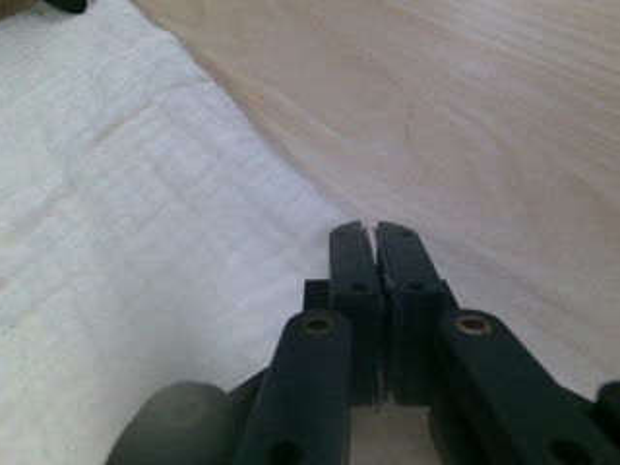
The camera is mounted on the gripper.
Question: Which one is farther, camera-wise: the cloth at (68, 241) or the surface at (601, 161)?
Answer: the cloth at (68, 241)

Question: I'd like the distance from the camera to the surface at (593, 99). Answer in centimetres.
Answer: about 12 cm

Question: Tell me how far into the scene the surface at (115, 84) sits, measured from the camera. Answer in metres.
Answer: about 0.18 m

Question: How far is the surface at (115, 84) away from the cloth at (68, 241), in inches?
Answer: about 3 in

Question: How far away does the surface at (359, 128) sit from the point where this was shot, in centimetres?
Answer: about 14 cm

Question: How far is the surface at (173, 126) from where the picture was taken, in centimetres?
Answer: about 16 cm

